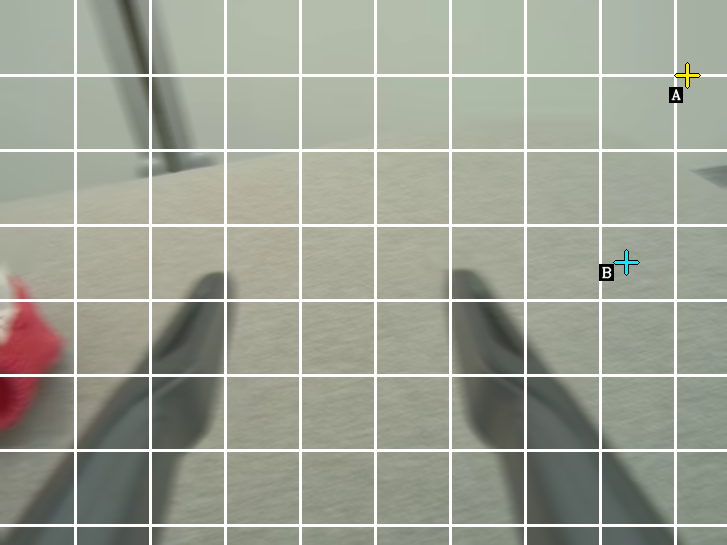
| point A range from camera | 90.7 cm. |
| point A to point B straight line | 79.4 cm. |
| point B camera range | 29.7 cm. |
